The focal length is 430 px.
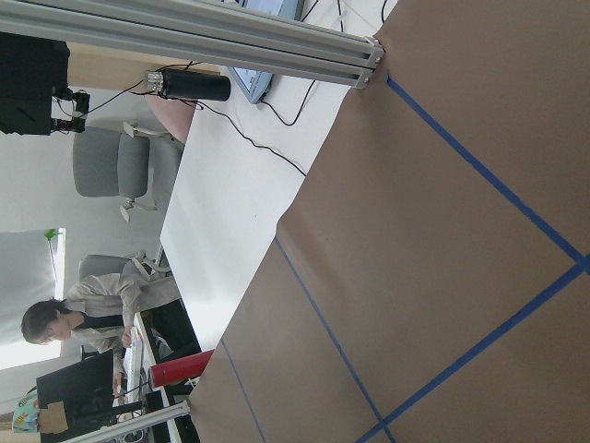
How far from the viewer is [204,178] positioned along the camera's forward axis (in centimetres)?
138.8

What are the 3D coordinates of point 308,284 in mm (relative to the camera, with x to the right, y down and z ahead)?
(23, 122, 804)

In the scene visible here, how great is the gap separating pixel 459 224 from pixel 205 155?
993 millimetres

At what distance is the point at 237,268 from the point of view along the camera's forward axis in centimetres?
125.1

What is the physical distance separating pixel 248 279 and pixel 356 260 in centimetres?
56.9

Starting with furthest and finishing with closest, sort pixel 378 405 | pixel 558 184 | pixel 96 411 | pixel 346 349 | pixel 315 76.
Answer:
pixel 96 411 > pixel 346 349 > pixel 378 405 > pixel 315 76 > pixel 558 184

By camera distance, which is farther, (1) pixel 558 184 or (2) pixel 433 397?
(2) pixel 433 397

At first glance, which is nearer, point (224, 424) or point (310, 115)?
point (310, 115)

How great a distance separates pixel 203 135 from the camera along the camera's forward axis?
1371 mm

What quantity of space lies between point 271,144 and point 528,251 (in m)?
0.71

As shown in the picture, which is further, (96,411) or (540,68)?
(96,411)

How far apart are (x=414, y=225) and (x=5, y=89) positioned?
1.00 meters

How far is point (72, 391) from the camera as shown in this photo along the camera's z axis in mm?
1906

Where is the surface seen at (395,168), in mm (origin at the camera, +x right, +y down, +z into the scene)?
(143, -74, 612)

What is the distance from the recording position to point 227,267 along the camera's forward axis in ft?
4.28

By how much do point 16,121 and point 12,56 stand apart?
0.583ft

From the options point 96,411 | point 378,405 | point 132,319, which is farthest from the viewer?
point 132,319

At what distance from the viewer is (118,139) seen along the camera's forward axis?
2.65 metres

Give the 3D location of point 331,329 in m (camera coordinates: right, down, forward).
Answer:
(0.063, 0.194, 0.758)

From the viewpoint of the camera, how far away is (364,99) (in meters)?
0.65

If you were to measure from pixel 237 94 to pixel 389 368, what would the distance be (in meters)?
0.84

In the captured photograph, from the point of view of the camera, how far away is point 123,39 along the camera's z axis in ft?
1.41

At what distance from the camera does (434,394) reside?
588mm
